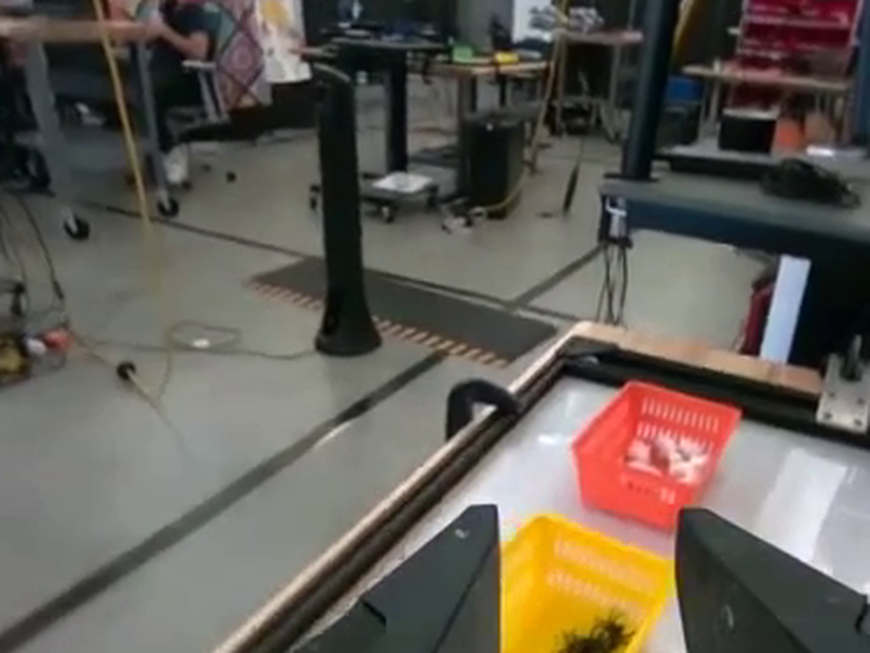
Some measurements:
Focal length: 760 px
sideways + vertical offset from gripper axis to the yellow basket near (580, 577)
2.9 cm to the right, 23.7 cm down
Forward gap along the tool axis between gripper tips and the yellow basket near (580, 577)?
approx. 36.3 cm
